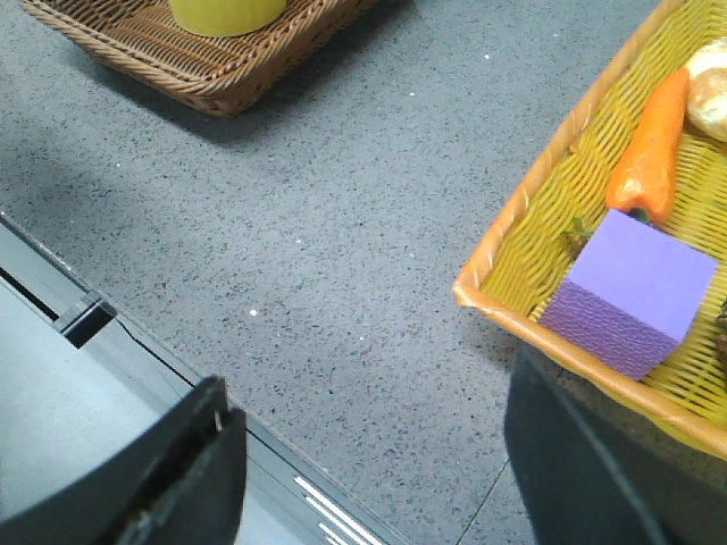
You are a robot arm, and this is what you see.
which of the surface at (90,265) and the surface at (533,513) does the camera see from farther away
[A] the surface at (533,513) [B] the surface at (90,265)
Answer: B
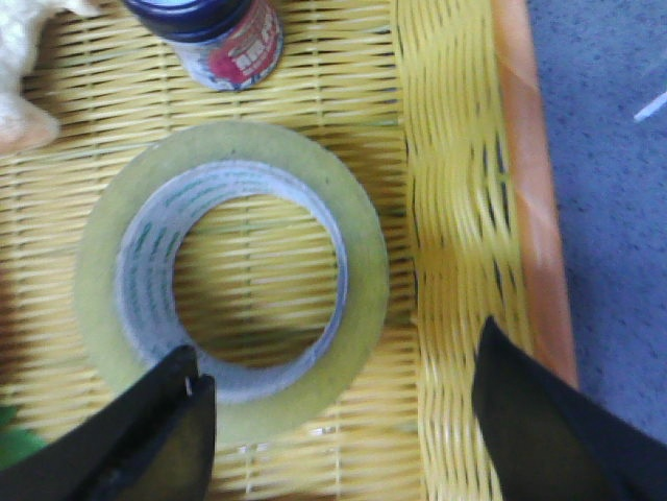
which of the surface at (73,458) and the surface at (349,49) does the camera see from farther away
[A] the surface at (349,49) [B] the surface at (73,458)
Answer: A
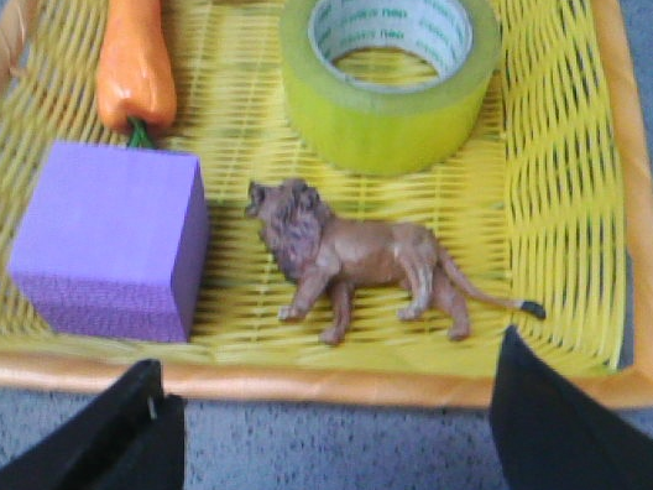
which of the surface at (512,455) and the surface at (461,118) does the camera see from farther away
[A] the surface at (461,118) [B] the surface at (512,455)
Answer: A
